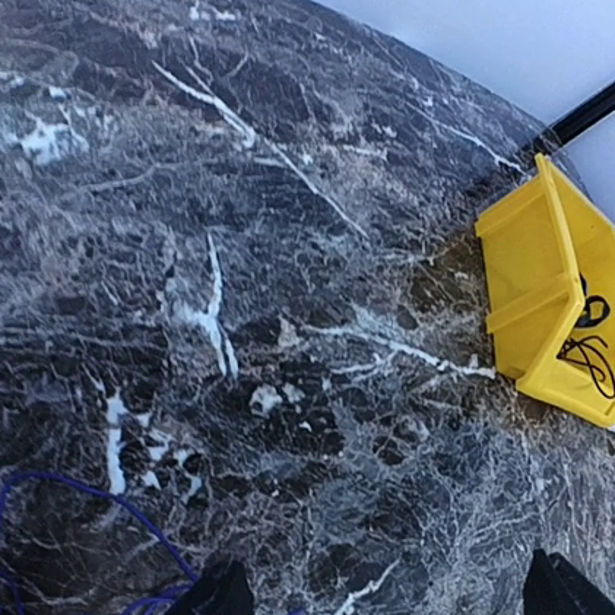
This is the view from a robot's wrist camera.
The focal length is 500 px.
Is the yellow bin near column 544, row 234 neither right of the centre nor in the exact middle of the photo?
no
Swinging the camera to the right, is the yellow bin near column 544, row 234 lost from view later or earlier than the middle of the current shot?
later
